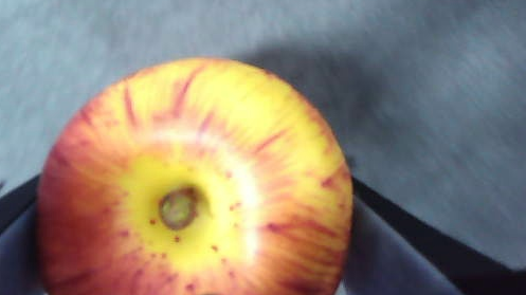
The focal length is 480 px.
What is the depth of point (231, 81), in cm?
10.0
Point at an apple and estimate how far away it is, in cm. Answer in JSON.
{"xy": [197, 182], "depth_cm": 9.4}
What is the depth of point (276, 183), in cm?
9.2
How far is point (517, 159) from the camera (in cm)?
14.3
